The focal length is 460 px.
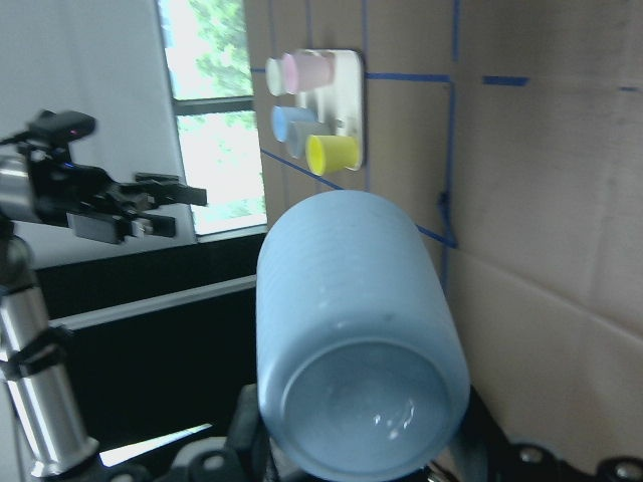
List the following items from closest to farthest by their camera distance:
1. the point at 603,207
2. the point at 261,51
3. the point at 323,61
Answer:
the point at 603,207 < the point at 323,61 < the point at 261,51

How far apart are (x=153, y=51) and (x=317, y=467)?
2.25m

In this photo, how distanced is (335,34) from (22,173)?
0.58 meters

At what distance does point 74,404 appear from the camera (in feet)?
2.12

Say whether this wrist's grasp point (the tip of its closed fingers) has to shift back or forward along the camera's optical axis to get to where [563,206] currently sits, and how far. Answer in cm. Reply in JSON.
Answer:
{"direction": "forward", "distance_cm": 35.5}

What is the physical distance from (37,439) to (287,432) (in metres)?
0.65

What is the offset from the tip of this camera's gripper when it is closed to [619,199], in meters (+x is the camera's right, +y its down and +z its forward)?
(0.274, -0.098, 0.293)

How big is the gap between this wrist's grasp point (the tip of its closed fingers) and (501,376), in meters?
0.58

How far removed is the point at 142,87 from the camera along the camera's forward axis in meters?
2.06

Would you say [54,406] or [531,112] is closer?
[531,112]

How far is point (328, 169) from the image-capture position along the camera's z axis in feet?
2.68

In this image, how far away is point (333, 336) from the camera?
0.373 feet

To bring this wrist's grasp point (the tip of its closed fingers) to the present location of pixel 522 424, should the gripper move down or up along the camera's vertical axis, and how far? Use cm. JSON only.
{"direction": "down", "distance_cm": 20.1}

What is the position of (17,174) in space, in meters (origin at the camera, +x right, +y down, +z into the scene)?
(-0.329, -0.068, 0.491)

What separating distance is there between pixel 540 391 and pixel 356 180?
49.8 centimetres

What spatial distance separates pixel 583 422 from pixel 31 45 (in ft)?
7.22

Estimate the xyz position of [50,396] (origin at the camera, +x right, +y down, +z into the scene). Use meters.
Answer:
(-0.363, 0.208, 0.606)

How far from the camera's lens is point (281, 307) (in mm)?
127

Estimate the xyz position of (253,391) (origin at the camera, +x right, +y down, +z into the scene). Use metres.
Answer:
(-0.023, 0.049, 0.148)

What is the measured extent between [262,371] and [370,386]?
2.8cm

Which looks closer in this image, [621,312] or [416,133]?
[621,312]

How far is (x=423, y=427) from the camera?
12.4 centimetres

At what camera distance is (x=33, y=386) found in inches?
23.32

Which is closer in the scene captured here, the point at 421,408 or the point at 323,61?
the point at 421,408

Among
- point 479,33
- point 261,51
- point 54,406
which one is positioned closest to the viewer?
point 479,33

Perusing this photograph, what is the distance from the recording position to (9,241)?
53.6 centimetres

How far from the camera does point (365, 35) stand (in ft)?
2.55
